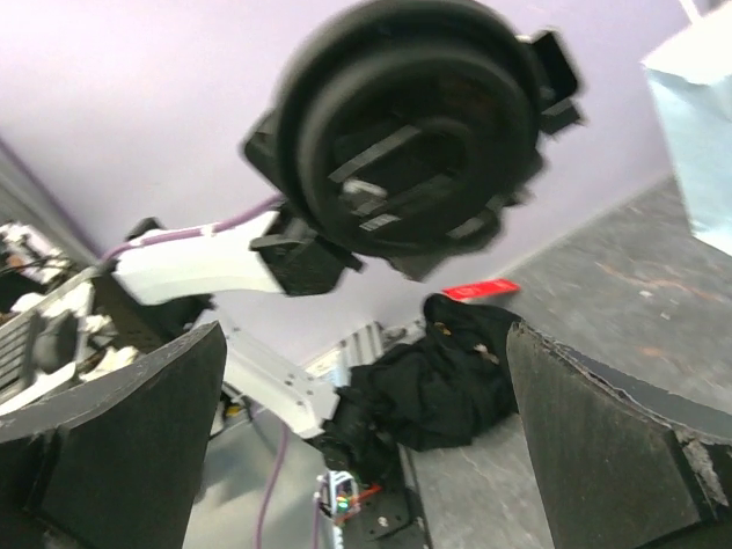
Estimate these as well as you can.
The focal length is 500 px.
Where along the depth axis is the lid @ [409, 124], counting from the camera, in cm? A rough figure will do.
14 centimeters
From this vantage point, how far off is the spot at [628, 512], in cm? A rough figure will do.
8 centimeters
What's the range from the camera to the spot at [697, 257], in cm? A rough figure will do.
65 centimeters
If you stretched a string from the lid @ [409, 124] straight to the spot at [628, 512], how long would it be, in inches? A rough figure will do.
4 inches
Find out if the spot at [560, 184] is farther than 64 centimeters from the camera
yes
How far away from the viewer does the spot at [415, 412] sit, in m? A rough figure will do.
0.66 meters
